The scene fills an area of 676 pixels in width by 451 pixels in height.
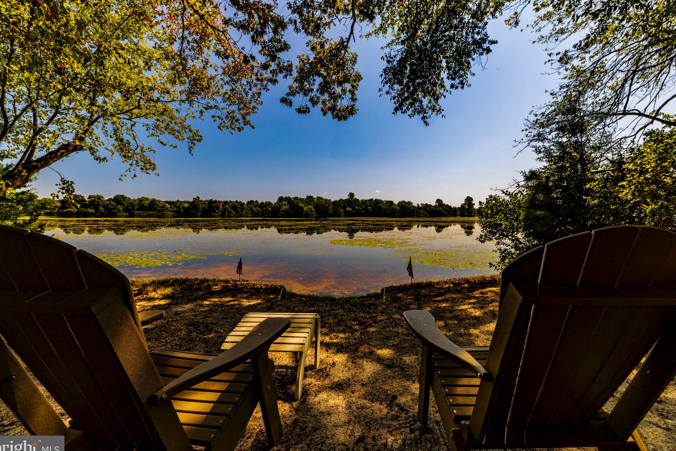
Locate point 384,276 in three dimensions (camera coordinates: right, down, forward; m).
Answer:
(2.07, 2.16, 9.35)

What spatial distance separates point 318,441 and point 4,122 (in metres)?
9.94

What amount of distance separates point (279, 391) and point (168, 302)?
13.0 feet

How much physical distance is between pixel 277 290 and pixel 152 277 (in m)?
4.86

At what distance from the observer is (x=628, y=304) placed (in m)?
0.72

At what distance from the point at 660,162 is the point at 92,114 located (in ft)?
44.9

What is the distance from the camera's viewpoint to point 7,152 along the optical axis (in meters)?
6.28

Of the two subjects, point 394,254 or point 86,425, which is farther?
point 394,254

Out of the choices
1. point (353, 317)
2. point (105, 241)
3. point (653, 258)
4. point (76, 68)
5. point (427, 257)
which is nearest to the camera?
point (653, 258)

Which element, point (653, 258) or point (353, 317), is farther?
point (353, 317)

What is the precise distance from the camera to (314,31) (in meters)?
5.21

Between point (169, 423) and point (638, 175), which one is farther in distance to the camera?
point (638, 175)

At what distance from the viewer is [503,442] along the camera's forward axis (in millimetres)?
1014

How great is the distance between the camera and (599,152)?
207 inches

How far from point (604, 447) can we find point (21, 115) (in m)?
10.9

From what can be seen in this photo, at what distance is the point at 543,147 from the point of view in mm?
6332

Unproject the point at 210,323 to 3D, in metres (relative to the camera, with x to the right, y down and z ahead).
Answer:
(-2.15, 1.66, 3.87)

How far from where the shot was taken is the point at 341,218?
48750 mm

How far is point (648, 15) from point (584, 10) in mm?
1099

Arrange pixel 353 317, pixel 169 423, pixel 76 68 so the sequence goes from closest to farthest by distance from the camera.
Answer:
1. pixel 169 423
2. pixel 353 317
3. pixel 76 68

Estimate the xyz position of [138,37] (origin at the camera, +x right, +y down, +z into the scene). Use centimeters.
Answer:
(-633, -601, 716)

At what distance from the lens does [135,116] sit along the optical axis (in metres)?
7.58

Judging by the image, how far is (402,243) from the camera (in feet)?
53.9
